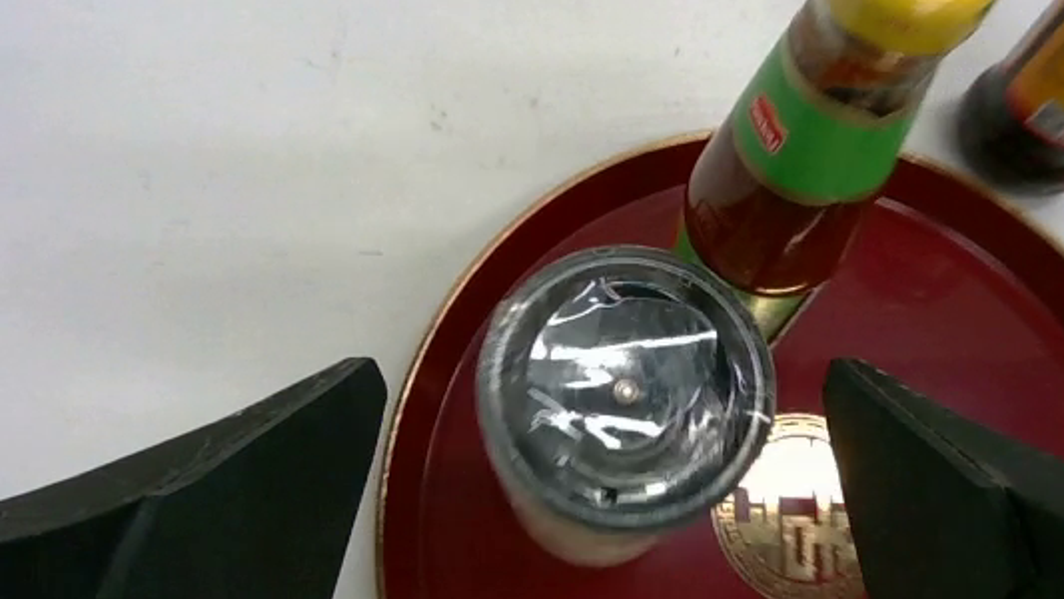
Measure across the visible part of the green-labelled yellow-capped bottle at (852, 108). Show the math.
Physical span ≈ 3.6 cm
Endpoints: (766, 57), (905, 140)
Span in pixels = √((905 − 766)² + (140 − 57)²) = 162 px
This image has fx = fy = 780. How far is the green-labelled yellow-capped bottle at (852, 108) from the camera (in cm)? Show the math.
Depth = focal length × physical span ÷ span in pixels = 780 × 3.6 ÷ 162 = 17.3 cm
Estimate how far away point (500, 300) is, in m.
0.306
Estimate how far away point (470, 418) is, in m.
0.290
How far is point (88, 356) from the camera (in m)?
0.287
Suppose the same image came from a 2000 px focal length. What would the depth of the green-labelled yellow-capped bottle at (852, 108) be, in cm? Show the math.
Depth = focal length × physical span ÷ span in pixels = 2000 × 3.6 ÷ 162 = 44.4 cm
